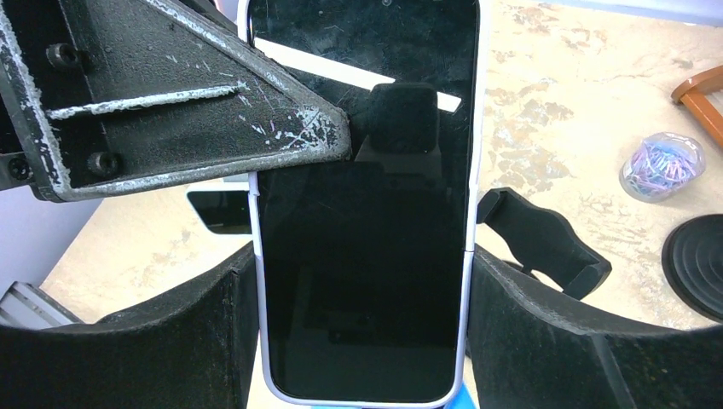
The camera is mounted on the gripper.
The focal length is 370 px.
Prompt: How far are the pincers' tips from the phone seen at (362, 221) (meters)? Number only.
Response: 0.033

